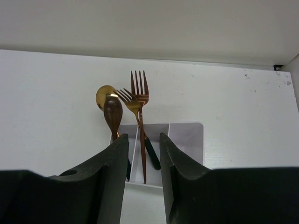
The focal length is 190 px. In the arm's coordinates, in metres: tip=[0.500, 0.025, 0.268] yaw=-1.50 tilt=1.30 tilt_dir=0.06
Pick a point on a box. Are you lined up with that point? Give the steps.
Box: pixel (187, 140)
Going straight down, the gripper lands at: (147, 172)
Gap right in the picture ≈ 0.075 m
Gap up in the picture ≈ 0.052 m
Picture right, in the arm's axes = (cos(yaw), sin(yaw)) = (cos(-1.50), sin(-1.50)) = (0.071, -0.997)
Picture up, in the arm's axes = (-sin(yaw), cos(yaw)) = (0.997, 0.071)
Move = gap right * picture right + gap up * picture up = 0.075 * (0.071, -0.997) + 0.052 * (0.997, 0.071) = (0.057, -0.071) m
Target = tip + move = (0.500, 0.025) + (0.057, -0.071) = (0.557, -0.046) m
Distance to move = sqrt(0.057^2 + (-0.071)^2) = 0.091 m
Lined up (within 0.02 m)? 0.091 >= 0.02, so no
